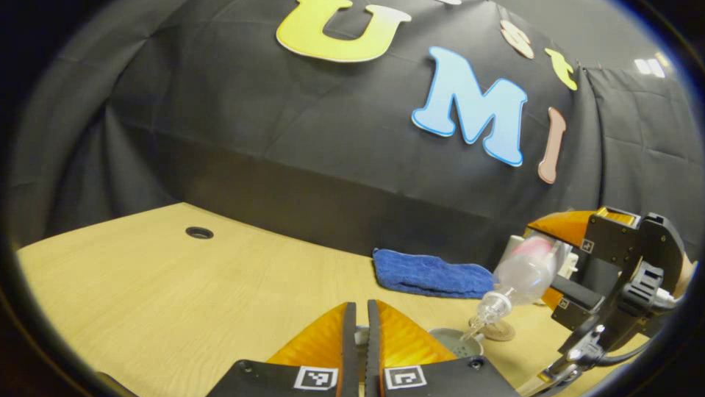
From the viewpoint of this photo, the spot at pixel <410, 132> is 21.2in away.
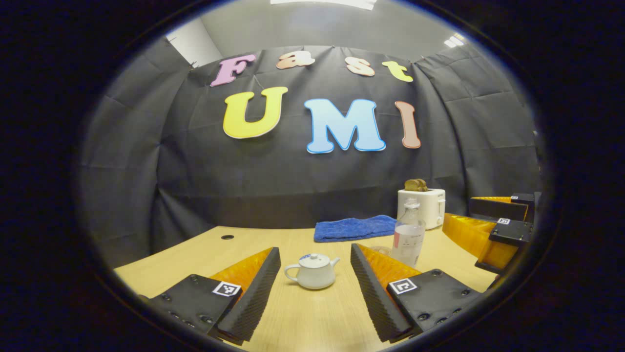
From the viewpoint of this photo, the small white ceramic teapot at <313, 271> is 9.6in away.
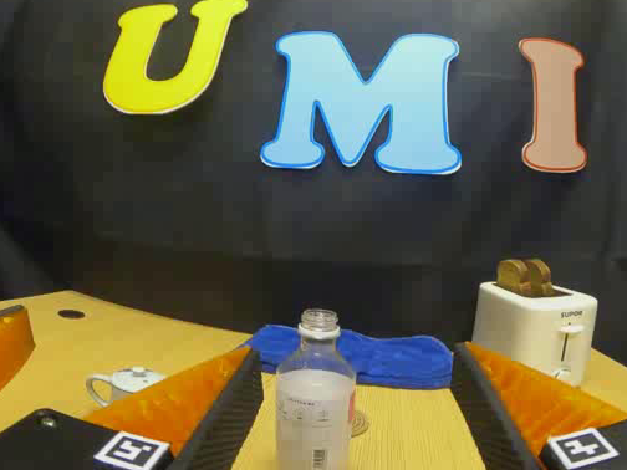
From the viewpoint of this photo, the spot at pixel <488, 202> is 23.9in away.
